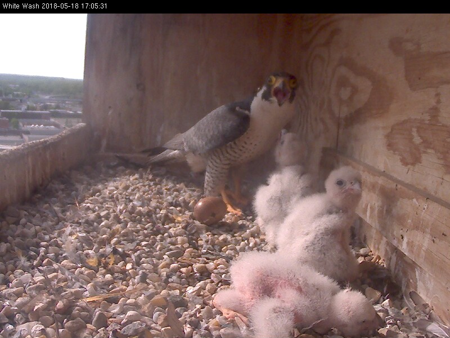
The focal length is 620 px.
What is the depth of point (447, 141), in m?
0.70
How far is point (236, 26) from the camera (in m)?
1.16
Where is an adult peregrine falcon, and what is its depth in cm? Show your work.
Location: (235, 134)
Endpoints: (149, 162), (296, 87)
Apparent size = √((296 − 149)² + (162 − 87)²) = 165 px
Physical size ≈ 27.3 cm
Distance from the camera = focal length × physical size ÷ apparent size = 620 × 27.3 ÷ 165 = 102.6 cm
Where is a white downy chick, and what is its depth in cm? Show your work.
Location: (324, 227)
Endpoints: (313, 267), (342, 167)
Apparent size = √((342 − 313)² + (267 − 167)²) = 104 px
Physical size ≈ 13.1 cm
Distance from the camera = focal length × physical size ÷ apparent size = 620 × 13.1 ÷ 104 = 78.1 cm
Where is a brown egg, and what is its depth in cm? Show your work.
Location: (210, 210)
Endpoints: (193, 215), (226, 205)
Apparent size = √((226 − 193)² + (215 − 205)²) = 34 px
Physical size ≈ 5.1 cm
Distance from the camera = focal length × physical size ÷ apparent size = 620 × 5.1 ÷ 34 = 93.0 cm
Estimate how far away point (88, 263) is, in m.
0.78
